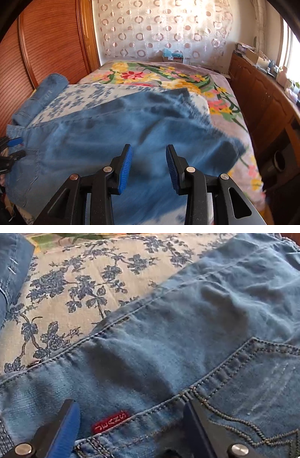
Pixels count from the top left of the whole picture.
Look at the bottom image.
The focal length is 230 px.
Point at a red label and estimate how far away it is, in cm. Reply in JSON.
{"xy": [110, 422], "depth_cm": 11.9}
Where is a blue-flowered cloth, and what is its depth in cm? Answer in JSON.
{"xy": [93, 278], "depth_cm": 25.9}
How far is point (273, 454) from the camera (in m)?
0.094
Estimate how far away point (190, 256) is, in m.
0.295
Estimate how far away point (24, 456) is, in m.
0.068
